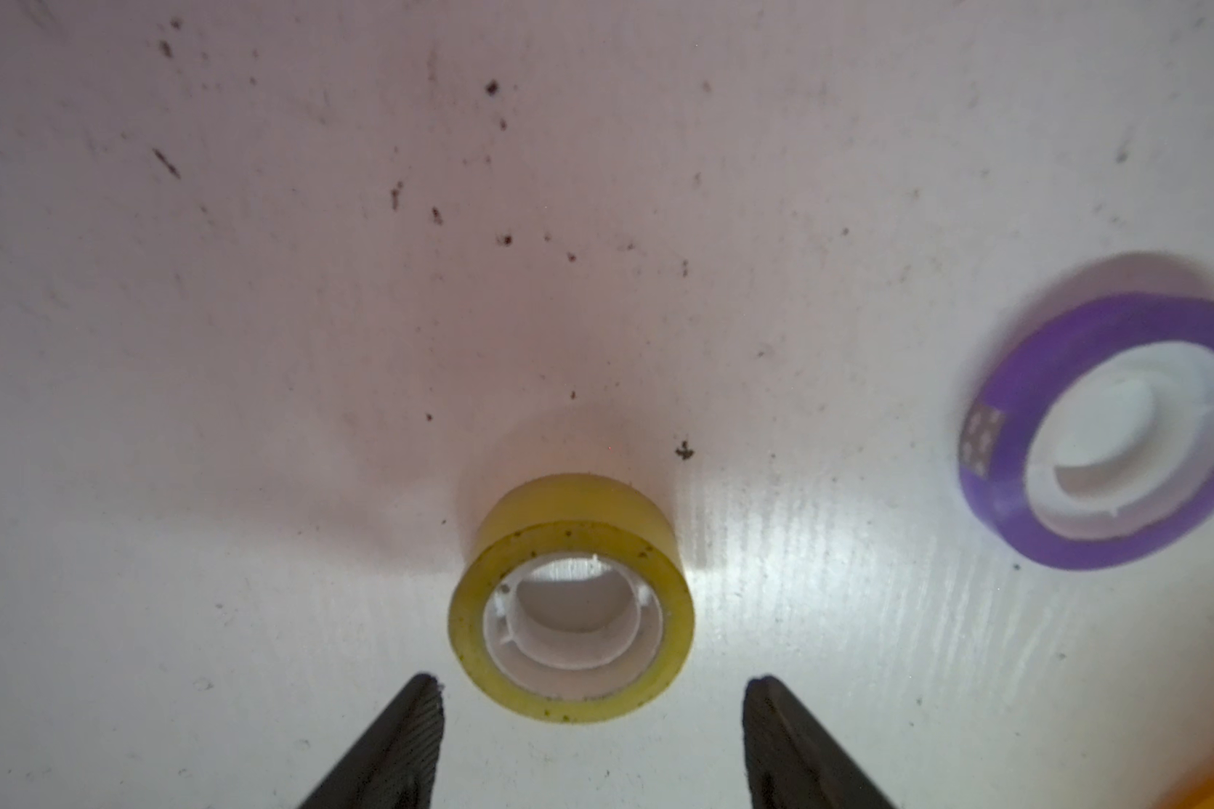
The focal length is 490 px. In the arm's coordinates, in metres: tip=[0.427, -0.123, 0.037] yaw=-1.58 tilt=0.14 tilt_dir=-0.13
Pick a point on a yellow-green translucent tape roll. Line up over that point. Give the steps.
Yellow-green translucent tape roll: pixel (570, 615)
Spot straight below the gripper: (587, 662)
Gap right in the image: about -0.003 m
Gap up in the image: about 0.001 m
Image right, in the arm's axes = (cos(yaw), sin(yaw)) = (cos(-1.58), sin(-1.58)) = (-0.009, -1.000)
Image up, in the arm's axes = (-sin(yaw), cos(yaw)) = (1.000, -0.009)
Move = gap right * image right + gap up * image up = -0.003 * (-0.009, -1.000) + 0.001 * (1.000, -0.009) = (0.001, 0.003) m
New position = tip + move = (0.427, -0.123) + (0.001, 0.003) = (0.428, -0.120) m
Length of the move = sqrt(0.001^2 + 0.003^2) = 0.003 m
Lined up to begin with (within 0.02 m)? 0.003 < 0.02, so yes
